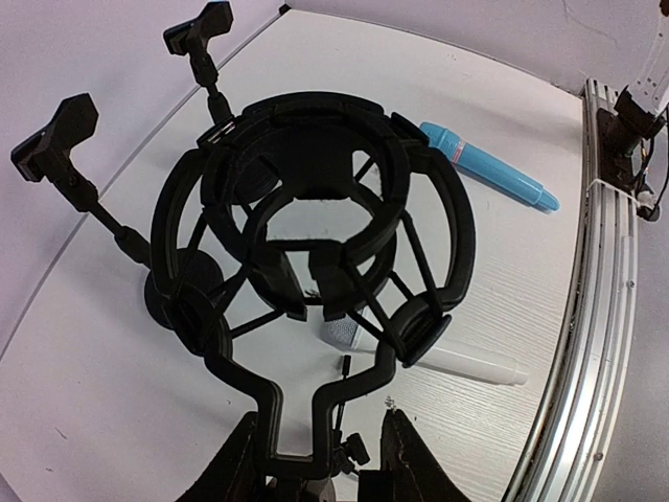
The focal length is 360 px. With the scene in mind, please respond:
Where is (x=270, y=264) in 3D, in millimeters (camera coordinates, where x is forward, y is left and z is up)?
(88, 14, -5)

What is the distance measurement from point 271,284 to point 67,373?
47.9 centimetres

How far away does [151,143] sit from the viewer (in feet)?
1.833

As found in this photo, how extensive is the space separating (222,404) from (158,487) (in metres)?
0.139

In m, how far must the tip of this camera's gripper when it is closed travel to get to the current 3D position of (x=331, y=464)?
0.017

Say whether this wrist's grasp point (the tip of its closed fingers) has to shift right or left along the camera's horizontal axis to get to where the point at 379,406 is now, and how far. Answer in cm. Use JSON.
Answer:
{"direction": "right", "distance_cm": 6.0}

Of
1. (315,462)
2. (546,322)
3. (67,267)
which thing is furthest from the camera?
(67,267)

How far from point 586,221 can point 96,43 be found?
793 mm

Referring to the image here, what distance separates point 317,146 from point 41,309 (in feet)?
1.834

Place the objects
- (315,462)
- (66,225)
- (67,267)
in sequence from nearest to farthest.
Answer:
(315,462), (67,267), (66,225)

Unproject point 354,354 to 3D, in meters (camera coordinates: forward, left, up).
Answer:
(0.385, -0.034, -0.122)

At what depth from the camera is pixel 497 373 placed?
0.342 metres

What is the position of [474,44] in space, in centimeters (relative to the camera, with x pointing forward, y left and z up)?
(64.5, -32.5, 43.6)

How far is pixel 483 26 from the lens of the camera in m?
0.598

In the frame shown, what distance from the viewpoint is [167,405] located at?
366 millimetres

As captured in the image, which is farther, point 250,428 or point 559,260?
point 559,260

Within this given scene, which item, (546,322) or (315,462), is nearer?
(315,462)

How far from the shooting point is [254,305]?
417mm

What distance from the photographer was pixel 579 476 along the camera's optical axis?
280 millimetres

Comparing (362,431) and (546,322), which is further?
(546,322)

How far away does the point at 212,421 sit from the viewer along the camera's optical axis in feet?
1.171

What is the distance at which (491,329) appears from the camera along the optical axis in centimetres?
38.6

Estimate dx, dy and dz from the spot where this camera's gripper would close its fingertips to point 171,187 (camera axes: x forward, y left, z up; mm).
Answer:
(9, 47, 70)

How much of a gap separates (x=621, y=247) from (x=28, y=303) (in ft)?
3.086

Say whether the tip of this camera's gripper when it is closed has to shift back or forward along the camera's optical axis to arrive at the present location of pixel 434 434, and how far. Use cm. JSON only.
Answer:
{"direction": "forward", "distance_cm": 24.5}

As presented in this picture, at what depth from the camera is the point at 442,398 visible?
355mm

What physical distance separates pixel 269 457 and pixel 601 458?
455mm
